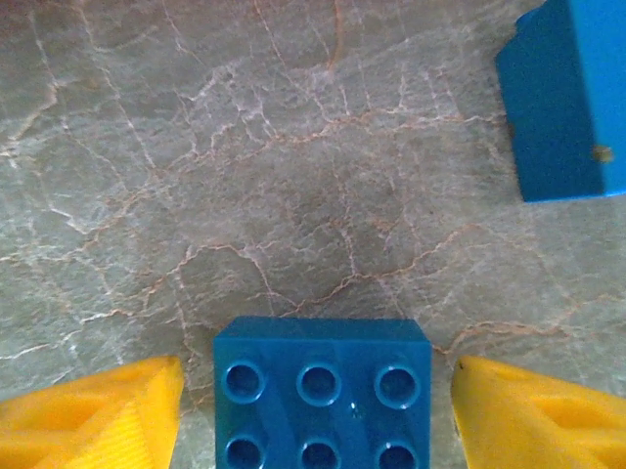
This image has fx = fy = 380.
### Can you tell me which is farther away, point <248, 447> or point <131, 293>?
point <131, 293>

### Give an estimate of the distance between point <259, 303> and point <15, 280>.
approx. 2.8 in

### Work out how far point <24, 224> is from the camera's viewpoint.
approx. 4.2 in

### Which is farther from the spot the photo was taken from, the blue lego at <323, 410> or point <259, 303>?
point <259, 303>

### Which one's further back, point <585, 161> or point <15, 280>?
point <15, 280>

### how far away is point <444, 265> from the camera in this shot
approx. 3.9 in

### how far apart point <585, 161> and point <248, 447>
approx. 3.4 in

